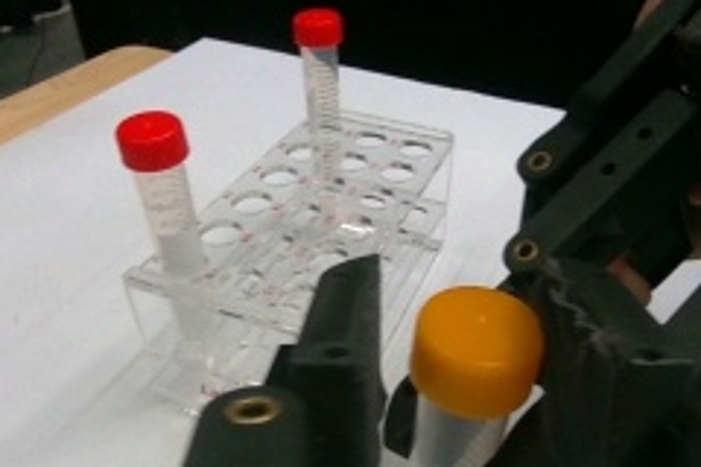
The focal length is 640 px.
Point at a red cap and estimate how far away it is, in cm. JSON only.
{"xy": [150, 138], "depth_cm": 19.6}
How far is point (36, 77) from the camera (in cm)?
194.8
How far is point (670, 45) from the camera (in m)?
0.135
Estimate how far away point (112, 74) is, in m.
0.576
